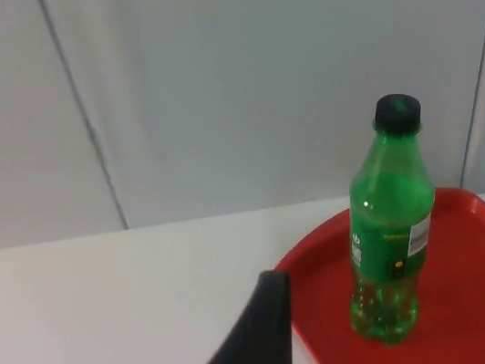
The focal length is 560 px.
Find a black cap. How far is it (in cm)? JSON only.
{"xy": [397, 110], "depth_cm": 36.1}
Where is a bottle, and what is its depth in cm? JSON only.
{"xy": [392, 191], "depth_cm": 38.7}
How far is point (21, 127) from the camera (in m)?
0.514
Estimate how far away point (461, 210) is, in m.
0.610
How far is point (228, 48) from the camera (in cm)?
49.2
